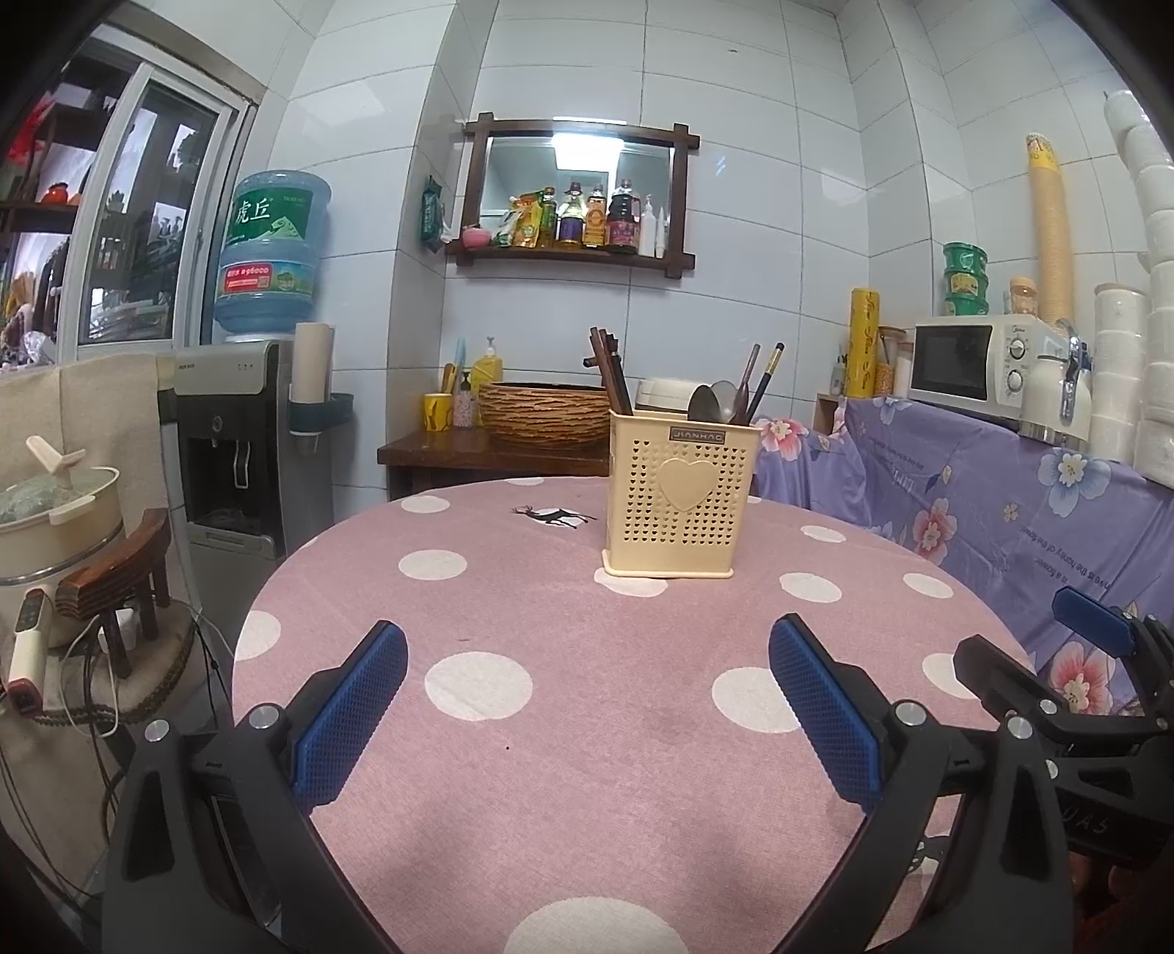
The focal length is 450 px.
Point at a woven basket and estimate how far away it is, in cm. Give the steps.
Location: (544, 415)
Opposite edges: (540, 447), (543, 384)
Apparent size = √((543 − 540)² + (447 − 384)²) = 63 px
Physical size ≈ 14.6 cm
Distance = focal length × physical size / apparent size = 450 × 14.6 / 63 = 104.3 cm
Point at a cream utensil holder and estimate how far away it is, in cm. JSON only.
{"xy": [679, 492], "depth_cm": 41.5}
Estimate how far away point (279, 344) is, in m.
0.72
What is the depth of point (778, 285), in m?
1.32
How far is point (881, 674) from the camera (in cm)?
27.4
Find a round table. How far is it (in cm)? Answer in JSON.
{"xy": [514, 808], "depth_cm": 17.4}
